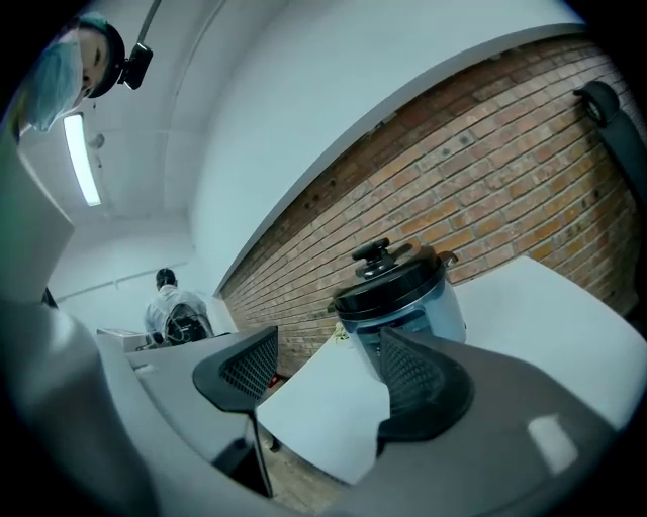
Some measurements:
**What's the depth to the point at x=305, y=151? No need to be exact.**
~55 cm

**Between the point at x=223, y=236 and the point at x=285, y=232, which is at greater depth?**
the point at x=223, y=236

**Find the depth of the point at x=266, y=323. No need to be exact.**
~139 cm

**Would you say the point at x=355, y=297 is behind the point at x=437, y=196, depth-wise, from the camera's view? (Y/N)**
N

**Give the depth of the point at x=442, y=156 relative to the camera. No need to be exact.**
~40 cm

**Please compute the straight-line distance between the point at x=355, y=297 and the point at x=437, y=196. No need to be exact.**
~49 cm

